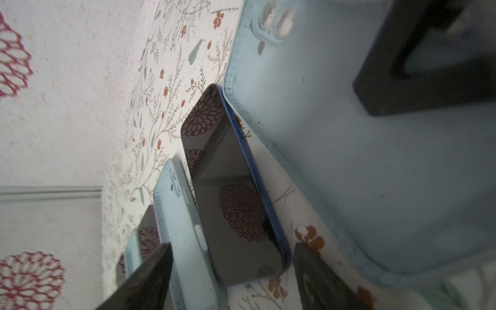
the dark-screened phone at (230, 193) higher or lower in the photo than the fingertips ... higher
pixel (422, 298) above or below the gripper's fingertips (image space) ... below
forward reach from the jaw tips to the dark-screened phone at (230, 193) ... 42 millimeters
